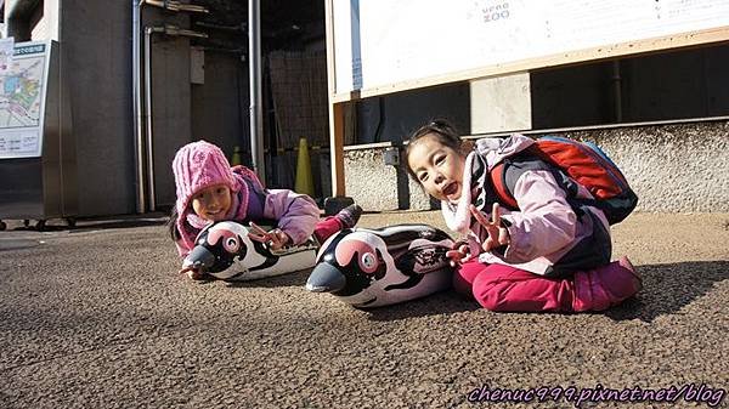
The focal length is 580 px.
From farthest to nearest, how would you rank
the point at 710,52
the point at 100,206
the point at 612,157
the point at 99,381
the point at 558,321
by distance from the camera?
the point at 100,206
the point at 710,52
the point at 612,157
the point at 558,321
the point at 99,381

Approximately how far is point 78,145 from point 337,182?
280cm

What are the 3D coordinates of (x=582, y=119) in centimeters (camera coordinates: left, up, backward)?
(-171, 67, -458)

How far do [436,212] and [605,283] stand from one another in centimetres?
267

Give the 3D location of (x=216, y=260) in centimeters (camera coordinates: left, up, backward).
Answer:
(53, -20, -210)

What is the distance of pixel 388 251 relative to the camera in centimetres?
168

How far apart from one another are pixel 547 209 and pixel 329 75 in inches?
128

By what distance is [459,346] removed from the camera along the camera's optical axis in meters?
1.31

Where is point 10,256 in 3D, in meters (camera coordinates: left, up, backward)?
(1.96, -0.29, -3.23)

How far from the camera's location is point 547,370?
1.13m

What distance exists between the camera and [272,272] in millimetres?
2295

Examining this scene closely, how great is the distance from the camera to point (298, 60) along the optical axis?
650 cm

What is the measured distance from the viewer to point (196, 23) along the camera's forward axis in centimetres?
624

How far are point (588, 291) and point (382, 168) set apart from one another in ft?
10.6

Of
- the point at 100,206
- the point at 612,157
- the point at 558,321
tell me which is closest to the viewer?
the point at 558,321

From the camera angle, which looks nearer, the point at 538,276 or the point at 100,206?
the point at 538,276

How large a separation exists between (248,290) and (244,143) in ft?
16.2

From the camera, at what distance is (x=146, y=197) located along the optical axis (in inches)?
231

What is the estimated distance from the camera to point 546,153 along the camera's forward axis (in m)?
1.55

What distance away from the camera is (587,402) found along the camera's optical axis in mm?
997

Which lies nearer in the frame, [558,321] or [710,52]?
[558,321]

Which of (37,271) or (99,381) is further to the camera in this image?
(37,271)

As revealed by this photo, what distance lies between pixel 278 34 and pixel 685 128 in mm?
4841
